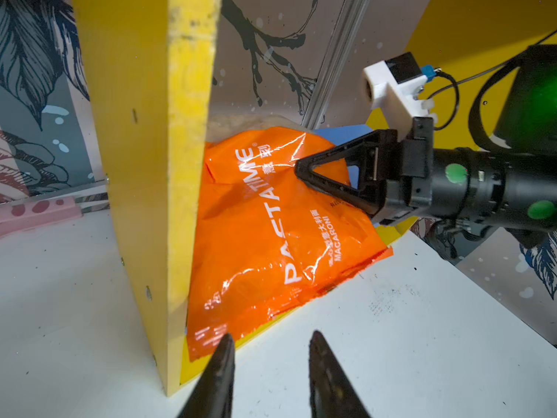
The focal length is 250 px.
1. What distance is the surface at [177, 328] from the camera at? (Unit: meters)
About 0.16 m.
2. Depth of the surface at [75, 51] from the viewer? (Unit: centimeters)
About 32 cm.
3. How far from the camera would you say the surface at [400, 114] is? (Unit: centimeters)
About 22 cm.
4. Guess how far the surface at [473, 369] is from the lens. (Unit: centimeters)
About 39 cm.
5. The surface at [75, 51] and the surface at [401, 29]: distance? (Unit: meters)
About 0.60 m.
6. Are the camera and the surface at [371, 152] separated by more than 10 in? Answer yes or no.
No.
